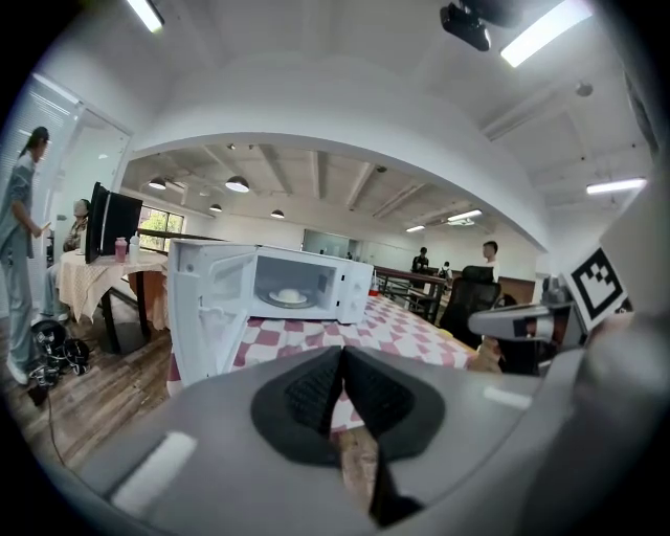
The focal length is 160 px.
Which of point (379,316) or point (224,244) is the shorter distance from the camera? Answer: Point (224,244).
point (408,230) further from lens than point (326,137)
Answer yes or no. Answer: Yes.
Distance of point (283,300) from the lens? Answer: About 0.58 m.
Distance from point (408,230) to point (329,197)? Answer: About 3.19 m.
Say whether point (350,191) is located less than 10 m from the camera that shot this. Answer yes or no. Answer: Yes.
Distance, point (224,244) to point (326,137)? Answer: About 1.71 m.
